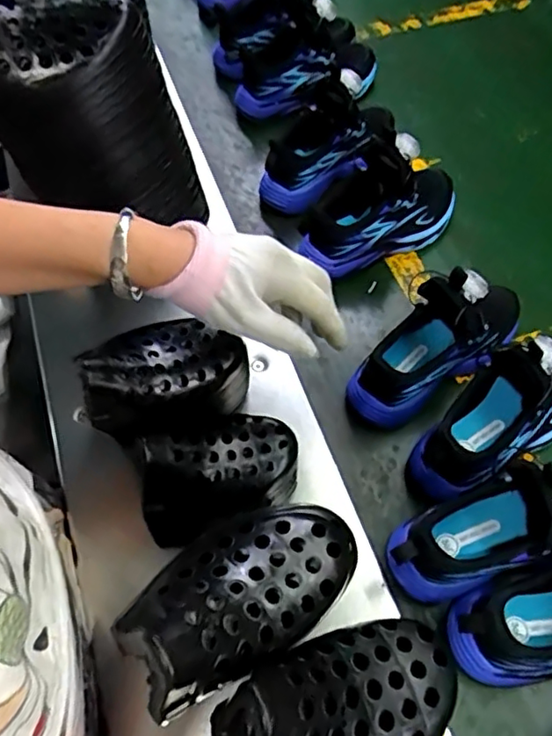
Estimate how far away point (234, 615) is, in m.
0.30
